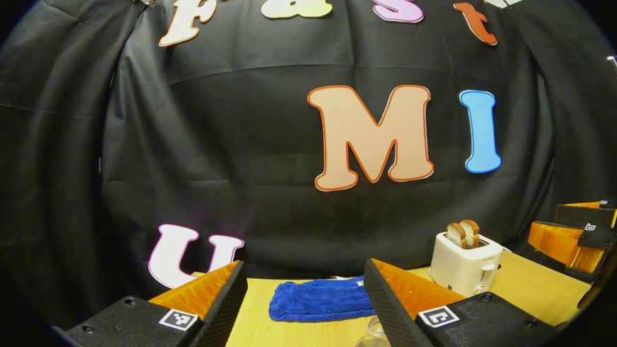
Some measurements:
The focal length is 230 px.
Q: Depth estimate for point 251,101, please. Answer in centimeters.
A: 58.9 cm
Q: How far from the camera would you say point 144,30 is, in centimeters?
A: 54.0 cm
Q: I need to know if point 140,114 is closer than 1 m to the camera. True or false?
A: True
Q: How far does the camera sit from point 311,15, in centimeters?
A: 55.6 cm
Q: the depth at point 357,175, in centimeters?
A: 60.9 cm
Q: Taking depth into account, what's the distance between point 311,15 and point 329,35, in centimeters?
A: 10.7 cm
